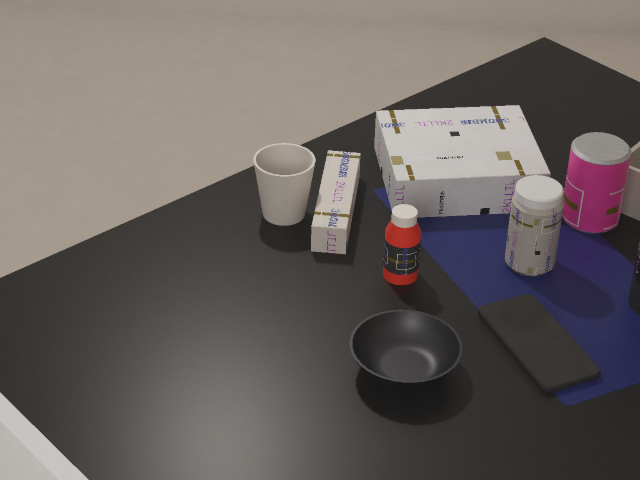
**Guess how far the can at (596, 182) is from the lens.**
roughly 1.68 metres

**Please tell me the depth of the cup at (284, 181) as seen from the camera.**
roughly 1.68 metres

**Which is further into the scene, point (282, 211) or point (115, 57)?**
point (115, 57)

